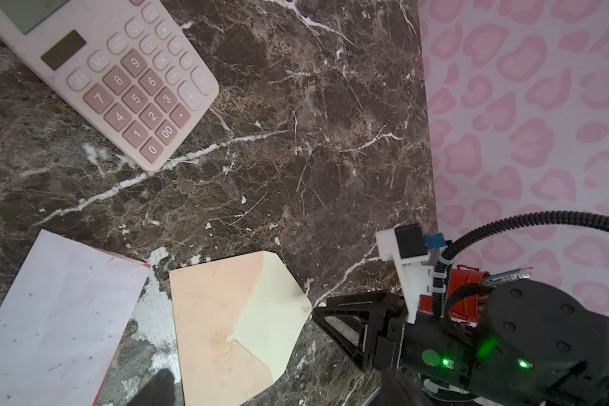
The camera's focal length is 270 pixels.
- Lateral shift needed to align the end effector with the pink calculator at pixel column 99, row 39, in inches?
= left: 5.3
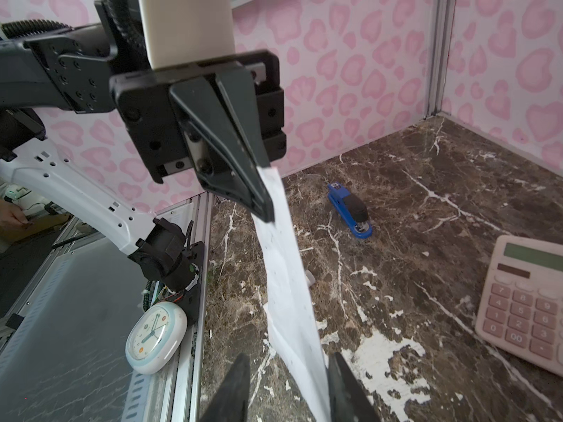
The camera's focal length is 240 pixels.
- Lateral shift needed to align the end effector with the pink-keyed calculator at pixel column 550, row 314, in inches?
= right: 12.6
